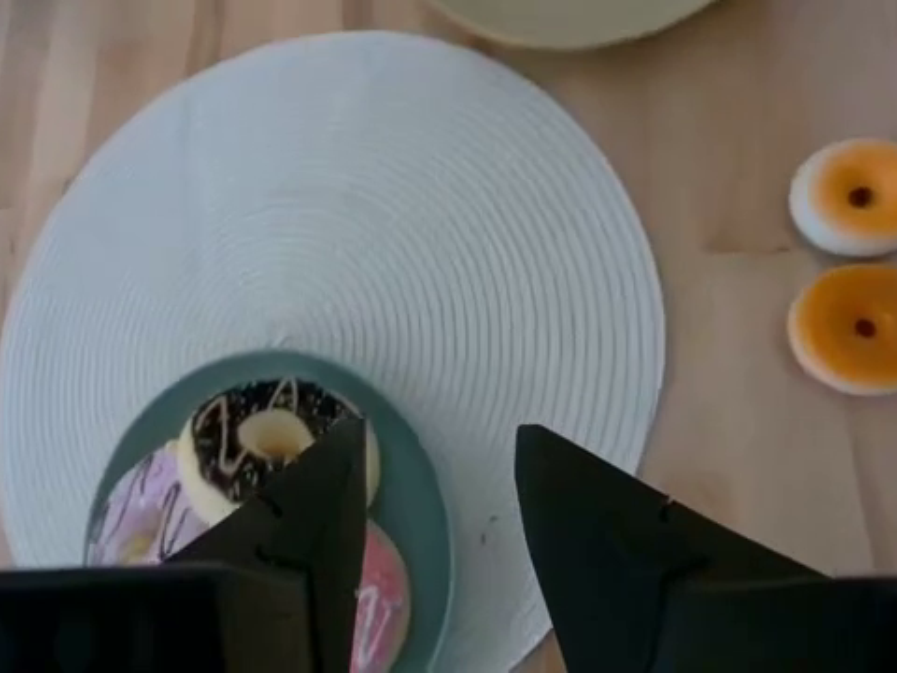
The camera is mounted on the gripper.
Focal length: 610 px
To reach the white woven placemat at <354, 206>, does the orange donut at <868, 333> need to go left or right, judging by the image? left
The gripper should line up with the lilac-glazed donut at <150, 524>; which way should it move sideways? left
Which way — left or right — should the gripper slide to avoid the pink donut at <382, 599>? right
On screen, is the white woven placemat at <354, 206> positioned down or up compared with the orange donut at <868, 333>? up
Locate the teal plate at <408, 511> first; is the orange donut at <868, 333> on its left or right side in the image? right
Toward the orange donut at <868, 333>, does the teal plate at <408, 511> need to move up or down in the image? up
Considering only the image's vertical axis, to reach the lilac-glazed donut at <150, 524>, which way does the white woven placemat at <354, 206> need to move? down
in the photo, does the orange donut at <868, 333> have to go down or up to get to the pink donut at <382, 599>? down
